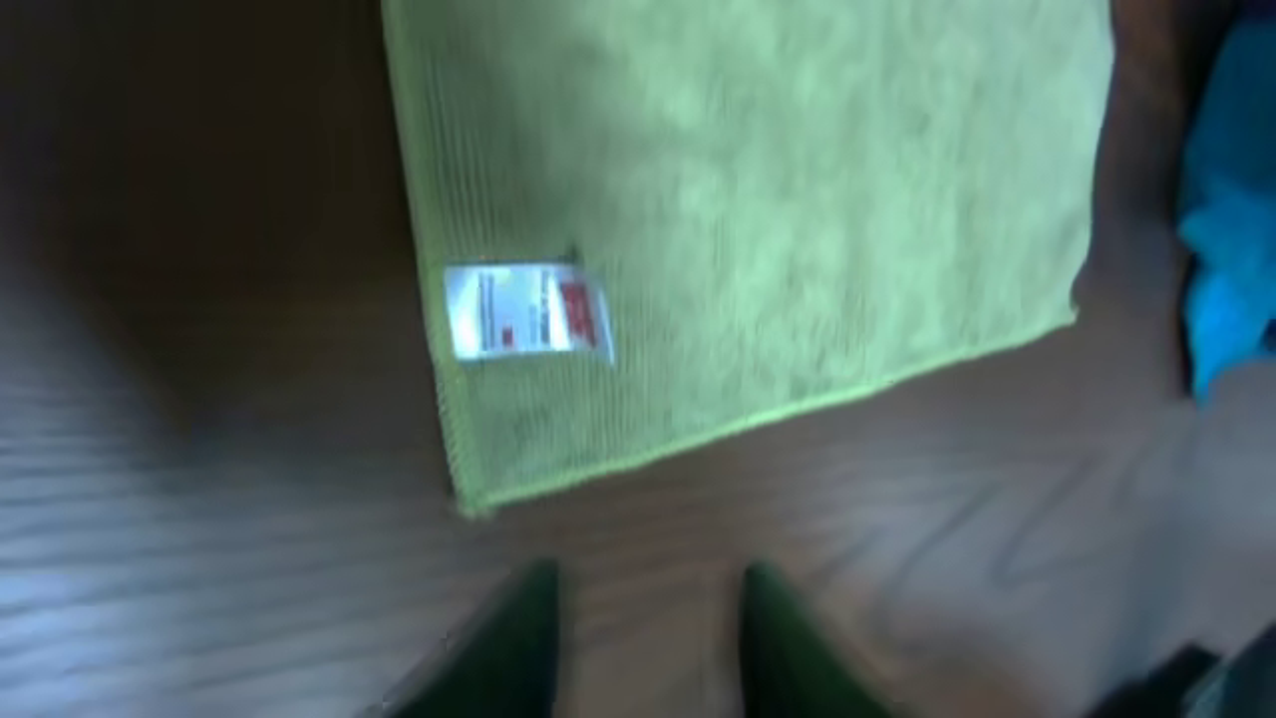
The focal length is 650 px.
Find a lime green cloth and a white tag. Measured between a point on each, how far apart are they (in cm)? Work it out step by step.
Lime green cloth: at (800, 162), depth ≈ 19.6 cm
White tag: at (525, 308), depth ≈ 15.4 cm
Difference across the image ≈ 8.9 cm
Depth difference = 19.6 - 15.4 = 4.2 cm
Total distance = √(difference across the image² + depth difference²) = √(8.9² + 4.2²) = 9.8 cm
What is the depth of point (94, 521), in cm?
11.6
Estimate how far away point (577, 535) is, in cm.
17.5
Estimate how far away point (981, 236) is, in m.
0.26
